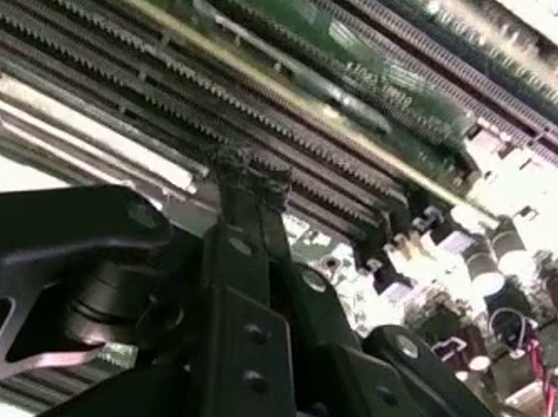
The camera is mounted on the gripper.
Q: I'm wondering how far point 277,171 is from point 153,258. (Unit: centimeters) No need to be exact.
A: 6 centimeters
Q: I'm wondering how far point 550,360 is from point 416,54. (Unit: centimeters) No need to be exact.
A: 11 centimeters
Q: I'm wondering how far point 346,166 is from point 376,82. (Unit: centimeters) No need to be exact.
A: 2 centimeters
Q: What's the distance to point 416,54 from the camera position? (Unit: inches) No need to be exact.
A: 6 inches
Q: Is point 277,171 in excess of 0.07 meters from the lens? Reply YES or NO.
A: YES
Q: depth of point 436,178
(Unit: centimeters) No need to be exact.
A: 16 centimeters
